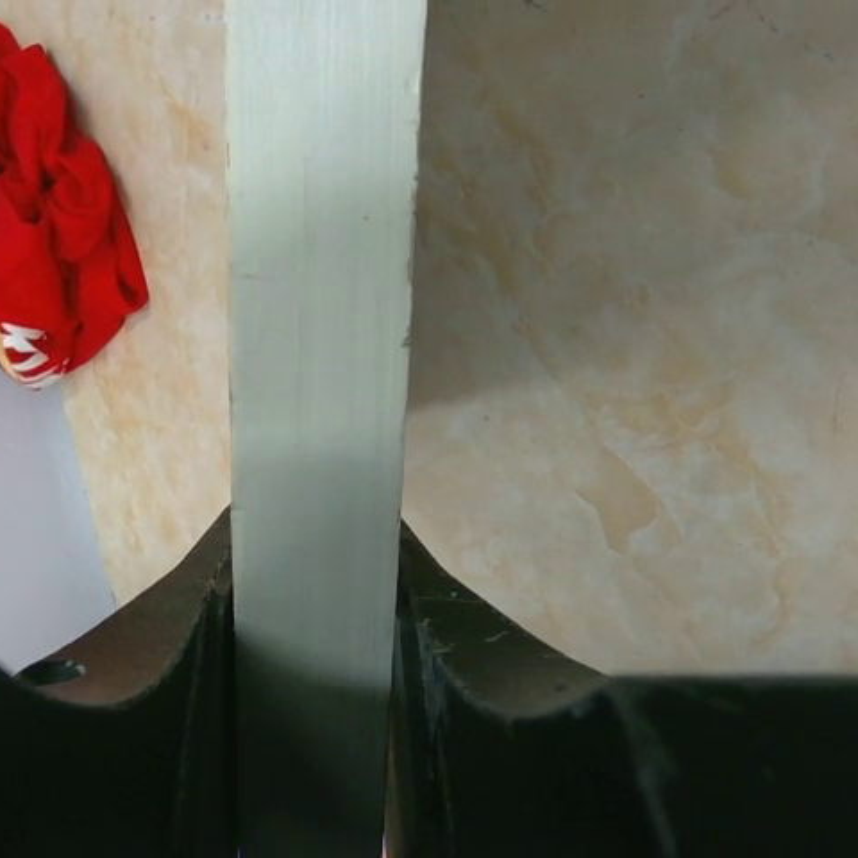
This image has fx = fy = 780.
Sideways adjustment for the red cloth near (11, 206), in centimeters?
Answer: Should be 19.1 centimeters to the left.
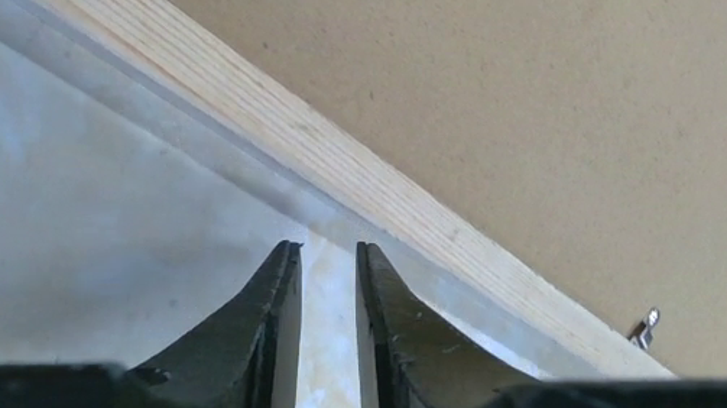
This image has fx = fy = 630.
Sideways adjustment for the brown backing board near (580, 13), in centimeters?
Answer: Should be 7.9 centimeters to the right.
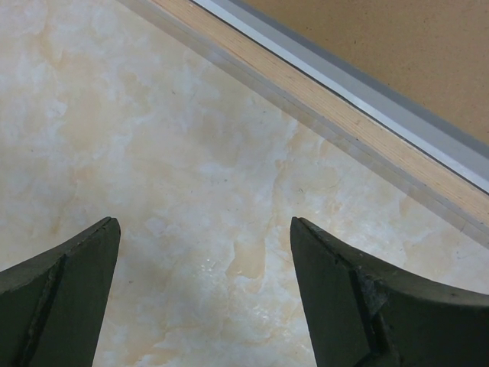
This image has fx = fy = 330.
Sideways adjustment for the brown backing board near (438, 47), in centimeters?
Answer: Should be 16.1 centimeters to the right.
